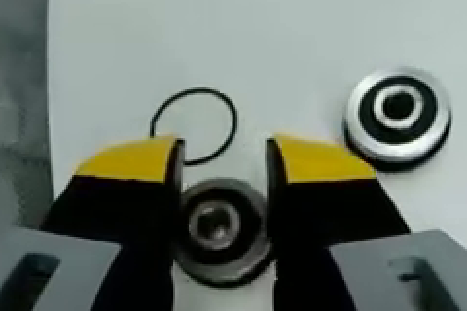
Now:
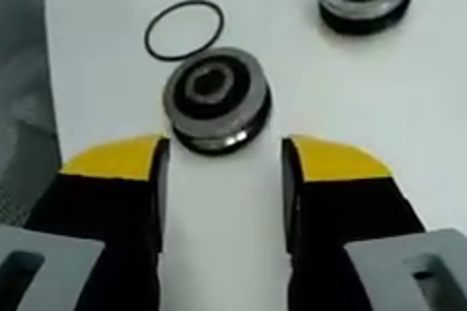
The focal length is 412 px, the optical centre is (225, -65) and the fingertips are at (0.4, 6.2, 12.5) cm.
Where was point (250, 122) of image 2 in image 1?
[256, 268]
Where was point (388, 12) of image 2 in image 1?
[425, 151]
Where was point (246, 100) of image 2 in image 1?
[252, 248]
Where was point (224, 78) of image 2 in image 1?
[230, 222]
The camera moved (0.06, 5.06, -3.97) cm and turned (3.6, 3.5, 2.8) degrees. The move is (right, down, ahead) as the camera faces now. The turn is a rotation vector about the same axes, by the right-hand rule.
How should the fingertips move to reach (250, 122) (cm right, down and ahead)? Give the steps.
Match in image 1: (256, 268)
Lens distortion: too large to triangulate
Estimated depth: about 13.7 cm
Right of the camera: about 0.9 cm
Down from the camera: about 6.7 cm
Offset = (right, down, depth) - fingertips = (0.9, 6.7, 13.7) - (0.4, 6.2, 12.5) = (0.5, 0.5, 1.2) cm
Between the fingers? maybe
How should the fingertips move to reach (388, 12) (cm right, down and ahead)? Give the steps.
Match in image 1: (425, 151)
Lens distortion: too large to triangulate
Estimated depth: about 15.9 cm
Right of the camera: about 6.7 cm
Down from the camera: about 3.2 cm
Offset = (right, down, depth) - fingertips = (6.7, 3.2, 15.9) - (0.4, 6.2, 12.5) = (6.3, -3.0, 3.4) cm
Between the fingers? no
